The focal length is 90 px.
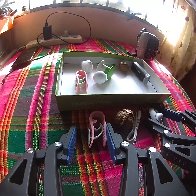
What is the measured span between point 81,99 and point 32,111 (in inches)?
3.50

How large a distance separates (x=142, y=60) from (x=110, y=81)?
154 millimetres

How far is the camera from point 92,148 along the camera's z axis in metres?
0.11

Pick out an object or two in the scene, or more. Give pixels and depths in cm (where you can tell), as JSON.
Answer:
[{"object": "walnut", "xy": [124, 117], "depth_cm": 11.6}, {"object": "power strip", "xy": [54, 41], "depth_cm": 31.1}, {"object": "coiled white cable", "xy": [133, 131]}, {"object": "green box", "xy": [105, 102], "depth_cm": 13.9}]

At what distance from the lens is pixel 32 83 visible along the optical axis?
0.17 metres

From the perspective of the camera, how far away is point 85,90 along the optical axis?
163 millimetres

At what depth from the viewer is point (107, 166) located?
0.10m

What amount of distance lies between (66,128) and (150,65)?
404mm

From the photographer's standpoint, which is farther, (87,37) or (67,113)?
(87,37)

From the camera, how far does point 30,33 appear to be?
0.31 m

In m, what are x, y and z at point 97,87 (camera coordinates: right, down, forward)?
(-0.002, -0.021, 0.183)

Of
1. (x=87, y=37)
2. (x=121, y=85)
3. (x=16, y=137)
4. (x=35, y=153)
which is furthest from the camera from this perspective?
(x=87, y=37)

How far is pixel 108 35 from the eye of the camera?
46.0cm

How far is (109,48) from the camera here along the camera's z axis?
36.4 centimetres

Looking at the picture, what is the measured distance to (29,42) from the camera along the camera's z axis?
291 mm

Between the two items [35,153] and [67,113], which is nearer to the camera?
[35,153]

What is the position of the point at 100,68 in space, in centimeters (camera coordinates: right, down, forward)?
(0.6, -6.3, 19.6)

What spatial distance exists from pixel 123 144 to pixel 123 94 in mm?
75
